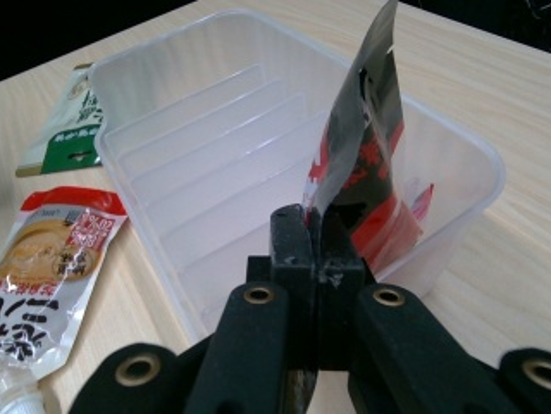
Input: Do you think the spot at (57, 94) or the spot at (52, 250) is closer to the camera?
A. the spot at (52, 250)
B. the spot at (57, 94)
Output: A. the spot at (52, 250)
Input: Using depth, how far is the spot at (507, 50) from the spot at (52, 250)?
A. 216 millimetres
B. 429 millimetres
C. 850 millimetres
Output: B. 429 millimetres
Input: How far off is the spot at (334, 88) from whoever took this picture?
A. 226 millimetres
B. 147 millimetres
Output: A. 226 millimetres
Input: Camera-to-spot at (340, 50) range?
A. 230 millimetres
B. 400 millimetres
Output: B. 400 millimetres
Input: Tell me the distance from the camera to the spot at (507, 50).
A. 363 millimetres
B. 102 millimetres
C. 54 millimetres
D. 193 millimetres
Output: A. 363 millimetres
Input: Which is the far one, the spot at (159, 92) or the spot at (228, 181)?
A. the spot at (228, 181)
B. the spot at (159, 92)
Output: B. the spot at (159, 92)
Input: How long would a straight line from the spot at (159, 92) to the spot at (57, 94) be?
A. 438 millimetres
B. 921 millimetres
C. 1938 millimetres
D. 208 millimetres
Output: D. 208 millimetres
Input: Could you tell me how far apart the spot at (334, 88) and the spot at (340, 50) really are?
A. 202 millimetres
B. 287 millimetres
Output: A. 202 millimetres
